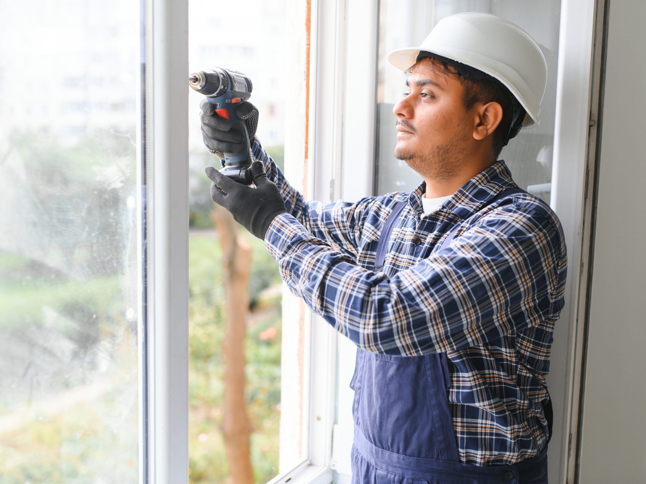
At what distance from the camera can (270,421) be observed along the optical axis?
4.72 m

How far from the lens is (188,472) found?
1.13m

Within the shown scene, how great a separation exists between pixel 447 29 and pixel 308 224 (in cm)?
64

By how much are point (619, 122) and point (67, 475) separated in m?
1.53

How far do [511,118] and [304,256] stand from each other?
2.14 feet

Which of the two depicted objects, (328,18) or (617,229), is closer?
(617,229)

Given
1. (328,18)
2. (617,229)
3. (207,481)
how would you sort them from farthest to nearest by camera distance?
1. (207,481)
2. (328,18)
3. (617,229)

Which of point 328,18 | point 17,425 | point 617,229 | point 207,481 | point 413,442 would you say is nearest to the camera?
point 17,425

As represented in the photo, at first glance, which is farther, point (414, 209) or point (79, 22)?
point (414, 209)

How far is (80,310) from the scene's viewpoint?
0.98m

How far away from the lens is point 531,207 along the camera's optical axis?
40.0 inches

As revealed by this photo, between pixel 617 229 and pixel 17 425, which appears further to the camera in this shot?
pixel 617 229

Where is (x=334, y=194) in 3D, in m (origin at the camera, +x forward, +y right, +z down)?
(1.69, 0.04, -0.16)

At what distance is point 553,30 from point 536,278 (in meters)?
0.81

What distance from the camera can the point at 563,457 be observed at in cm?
140

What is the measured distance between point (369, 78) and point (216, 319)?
3779mm

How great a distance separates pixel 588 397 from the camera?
1419mm

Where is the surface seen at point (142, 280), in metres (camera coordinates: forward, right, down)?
(1.05, -0.37, 0.08)

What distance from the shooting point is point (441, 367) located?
3.46 ft

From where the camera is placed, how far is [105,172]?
3.25 feet

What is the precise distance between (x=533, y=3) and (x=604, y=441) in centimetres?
126

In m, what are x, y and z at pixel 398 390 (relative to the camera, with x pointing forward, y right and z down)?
(1.09, 0.16, 0.32)

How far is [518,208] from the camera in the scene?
1.02 meters
